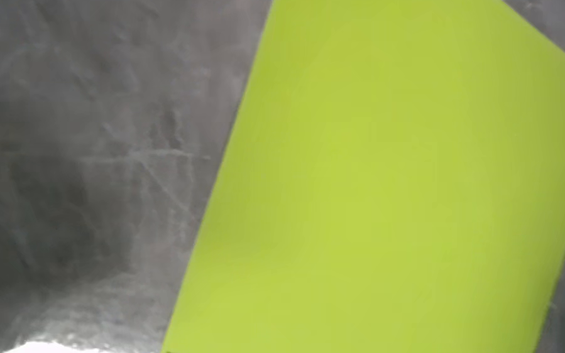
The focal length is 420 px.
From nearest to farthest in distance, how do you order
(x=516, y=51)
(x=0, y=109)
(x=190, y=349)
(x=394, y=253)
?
1. (x=0, y=109)
2. (x=190, y=349)
3. (x=394, y=253)
4. (x=516, y=51)

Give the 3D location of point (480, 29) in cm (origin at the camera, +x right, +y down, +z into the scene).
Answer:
(7.1, -5.3, 18.1)

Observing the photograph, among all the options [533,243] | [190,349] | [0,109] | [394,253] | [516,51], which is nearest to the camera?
[0,109]

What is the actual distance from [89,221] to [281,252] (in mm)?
63

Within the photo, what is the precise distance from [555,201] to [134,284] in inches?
8.04

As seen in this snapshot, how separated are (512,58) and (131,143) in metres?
0.161

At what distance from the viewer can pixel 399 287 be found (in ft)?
0.584

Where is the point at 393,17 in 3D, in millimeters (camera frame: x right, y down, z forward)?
(35, -50, 152)

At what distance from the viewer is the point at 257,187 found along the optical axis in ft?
0.439

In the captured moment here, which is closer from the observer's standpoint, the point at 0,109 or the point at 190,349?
the point at 0,109

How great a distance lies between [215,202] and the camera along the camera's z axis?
0.415 feet

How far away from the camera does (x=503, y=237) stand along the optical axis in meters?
0.215

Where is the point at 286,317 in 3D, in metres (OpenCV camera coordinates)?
(-0.001, 0.044, 0.149)

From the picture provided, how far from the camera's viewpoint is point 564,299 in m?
0.264

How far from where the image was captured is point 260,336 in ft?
0.477

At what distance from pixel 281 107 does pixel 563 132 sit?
0.158 metres

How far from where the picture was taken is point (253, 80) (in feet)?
0.412

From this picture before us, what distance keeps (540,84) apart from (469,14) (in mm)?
57

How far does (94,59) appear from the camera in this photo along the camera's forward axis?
98mm

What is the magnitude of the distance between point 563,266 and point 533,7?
12.3cm

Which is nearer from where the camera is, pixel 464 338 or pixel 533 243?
pixel 464 338

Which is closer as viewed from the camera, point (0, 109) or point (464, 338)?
point (0, 109)

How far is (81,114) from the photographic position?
99mm
